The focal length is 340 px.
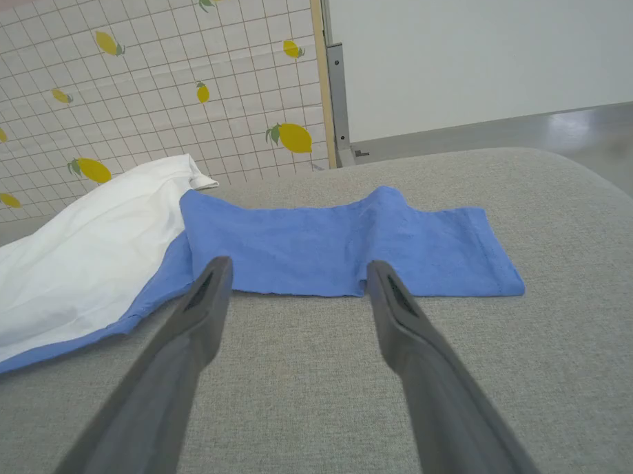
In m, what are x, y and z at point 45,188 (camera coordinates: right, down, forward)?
(-0.838, -0.152, 0.970)

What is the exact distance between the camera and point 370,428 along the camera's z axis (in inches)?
7.62

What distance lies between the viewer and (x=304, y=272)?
28.0 centimetres

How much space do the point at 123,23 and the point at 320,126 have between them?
1.667ft

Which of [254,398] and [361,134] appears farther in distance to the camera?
[361,134]

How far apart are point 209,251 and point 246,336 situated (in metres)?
0.092

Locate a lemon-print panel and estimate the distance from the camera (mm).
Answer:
(122,93), 804 mm

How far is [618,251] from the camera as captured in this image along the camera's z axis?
0.284m

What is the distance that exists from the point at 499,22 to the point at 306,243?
0.909m

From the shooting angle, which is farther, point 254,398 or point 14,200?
point 14,200

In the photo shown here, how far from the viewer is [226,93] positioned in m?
0.818

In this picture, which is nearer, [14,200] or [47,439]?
[47,439]

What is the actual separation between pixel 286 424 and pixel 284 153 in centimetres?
80.7

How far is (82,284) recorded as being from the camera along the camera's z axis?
0.287 meters

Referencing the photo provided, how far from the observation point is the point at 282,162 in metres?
0.947

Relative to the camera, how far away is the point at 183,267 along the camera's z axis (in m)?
0.294

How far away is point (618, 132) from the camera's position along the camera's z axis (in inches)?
42.82

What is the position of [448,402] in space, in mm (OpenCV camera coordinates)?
(24, 30, 63)
